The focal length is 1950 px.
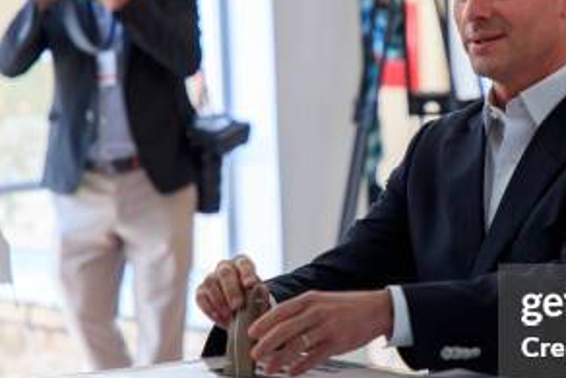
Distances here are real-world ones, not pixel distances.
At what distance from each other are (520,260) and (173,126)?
307 centimetres

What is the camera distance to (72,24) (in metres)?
5.36

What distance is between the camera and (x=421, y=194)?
8.85 feet

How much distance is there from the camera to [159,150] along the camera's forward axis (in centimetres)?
544

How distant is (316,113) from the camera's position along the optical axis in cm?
629

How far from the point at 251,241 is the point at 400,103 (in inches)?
92.1

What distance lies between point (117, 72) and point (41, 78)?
0.98 meters

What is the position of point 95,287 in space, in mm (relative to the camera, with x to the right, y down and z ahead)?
(-520, 276, 5483)

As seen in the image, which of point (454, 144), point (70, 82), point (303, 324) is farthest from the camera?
point (70, 82)

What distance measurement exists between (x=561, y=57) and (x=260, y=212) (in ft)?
12.2

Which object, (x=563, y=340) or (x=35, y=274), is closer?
(x=563, y=340)

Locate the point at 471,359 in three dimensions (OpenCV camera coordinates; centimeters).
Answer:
(23, 21, 241)

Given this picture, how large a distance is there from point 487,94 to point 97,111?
9.40 feet

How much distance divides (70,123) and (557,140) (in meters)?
3.02

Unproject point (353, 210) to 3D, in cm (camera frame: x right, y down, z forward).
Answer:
(21, 6, 587)

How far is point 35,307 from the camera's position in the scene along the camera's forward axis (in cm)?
649

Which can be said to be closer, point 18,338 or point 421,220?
point 421,220

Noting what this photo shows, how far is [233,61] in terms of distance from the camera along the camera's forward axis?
6327 millimetres

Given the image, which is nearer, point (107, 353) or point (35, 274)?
point (107, 353)

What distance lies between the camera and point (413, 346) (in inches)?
93.8

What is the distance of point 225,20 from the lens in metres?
6.31

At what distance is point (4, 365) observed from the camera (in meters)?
6.55

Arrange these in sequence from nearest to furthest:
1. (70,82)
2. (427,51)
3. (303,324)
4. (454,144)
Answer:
(303,324), (454,144), (70,82), (427,51)
